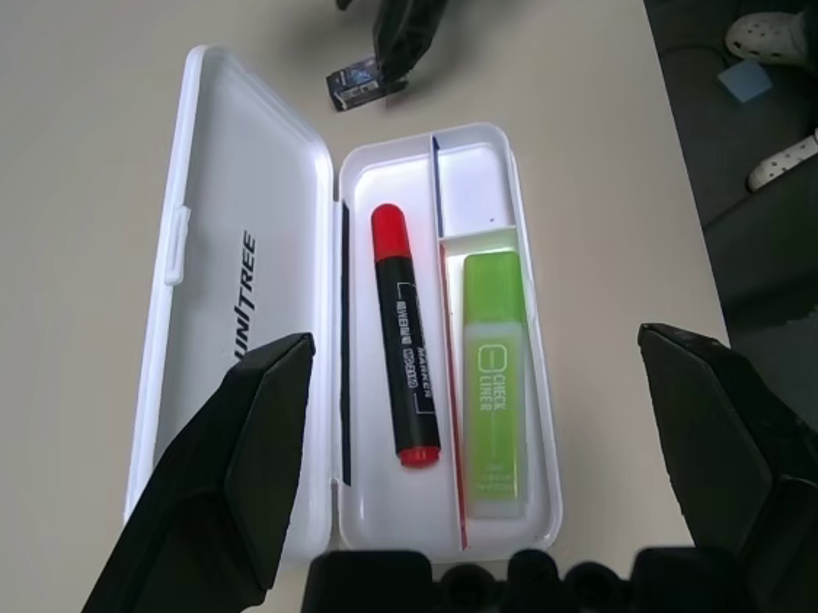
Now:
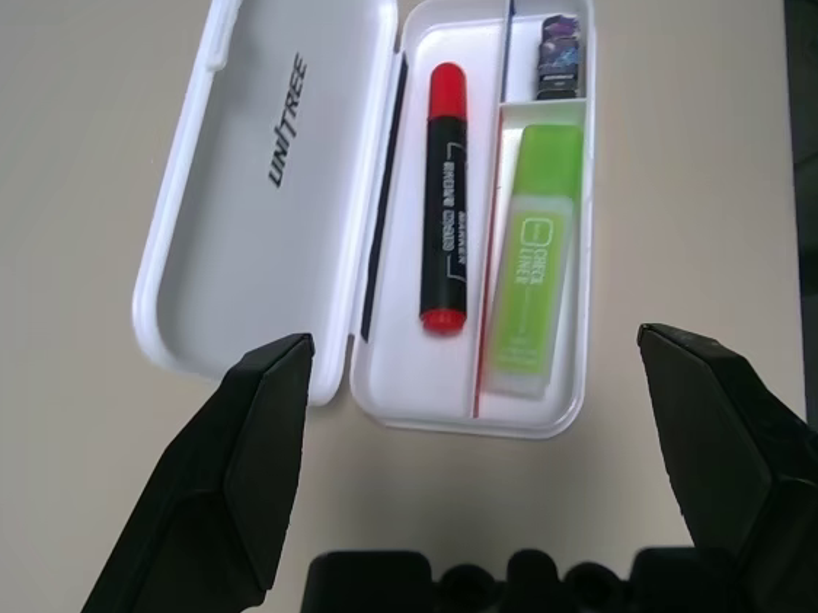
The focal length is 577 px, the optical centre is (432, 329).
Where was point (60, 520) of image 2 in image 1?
out of view
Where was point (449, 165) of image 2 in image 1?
[401, 304]
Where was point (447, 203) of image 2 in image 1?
[405, 341]
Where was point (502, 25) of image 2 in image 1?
[430, 163]
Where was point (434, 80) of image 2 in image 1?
[375, 223]
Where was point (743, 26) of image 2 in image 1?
[643, 137]
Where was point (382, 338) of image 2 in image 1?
[364, 479]
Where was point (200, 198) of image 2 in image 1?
[174, 402]
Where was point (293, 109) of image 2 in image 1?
[248, 284]
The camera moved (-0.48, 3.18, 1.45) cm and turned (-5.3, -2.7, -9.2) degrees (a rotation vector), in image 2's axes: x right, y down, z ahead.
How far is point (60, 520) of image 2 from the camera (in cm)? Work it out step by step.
Same point in image 1: out of view, so can't triangulate
Estimated depth ≈ 22.9 cm
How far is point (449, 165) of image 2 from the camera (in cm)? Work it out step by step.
Same point in image 1: (401, 304)
Lens distortion: small
Without the rotation = (401, 304) rotated by (5.3, 2.7, 9.2) degrees = (437, 248)
Shift in y = 248 - 165 = 83 px
Pixels from centre = 248 - 329 = -81 px
Depth = (focal length × move down - pixels from centre × move ahead) / shift = (577 × 3.18 - (-81) × 1.45) / 83 = (1834.86 - (-117.45)) / 83 = 1952.31 / 83 = 23.5 cm
